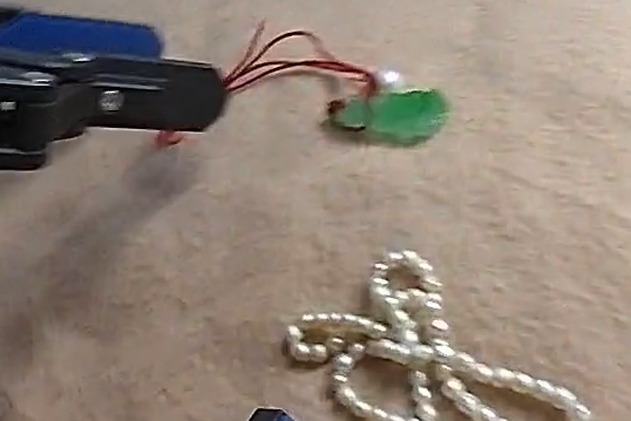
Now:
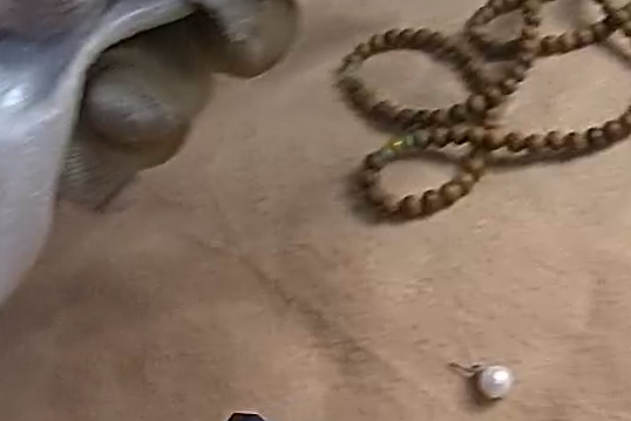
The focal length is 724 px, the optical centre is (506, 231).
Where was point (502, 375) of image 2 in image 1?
[392, 77]
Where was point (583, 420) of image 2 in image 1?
[466, 103]
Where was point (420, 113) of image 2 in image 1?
out of view
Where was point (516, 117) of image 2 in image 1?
out of view
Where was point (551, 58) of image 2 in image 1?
out of view
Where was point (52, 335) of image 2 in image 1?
out of view
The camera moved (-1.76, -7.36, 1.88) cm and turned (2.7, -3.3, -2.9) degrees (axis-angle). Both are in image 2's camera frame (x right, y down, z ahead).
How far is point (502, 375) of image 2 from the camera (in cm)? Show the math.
In image 1: (392, 77)
Lens distortion: small
With the camera's turn undone = (392, 77) rotated by (-2.7, 3.3, 2.9) degrees = (442, 109)
Shift in y = 109 − 375 = -266 px
Pixels from centre = 109 − 231 = -122 px
Depth = (focal length × move down − pixels from centre × move ahead) ÷ shift = (724 × (-7.36) − (-122) × 1.88) ÷ (-266) = (-5328.64 − (-229.36)) ÷ (-266) = -5099.28 ÷ (-266) = 19.2 cm
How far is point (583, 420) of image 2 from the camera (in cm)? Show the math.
In image 1: (466, 103)
Lens distortion: small
With the camera's turn undone = (466, 103) rotated by (-2.7, 3.3, 2.9) degrees = (513, 137)
Shift in y = 137 − 420 = -283 px
Pixels from centre = 137 − 231 = -94 px
Depth = (focal length × move down − pixels from centre × move ahead) ÷ shift = (724 × (-7.36) − (-94) × 1.88) ÷ (-283) = (-5328.64 − (-176.72)) ÷ (-283) = -5151.92 ÷ (-283) = 18.2 cm
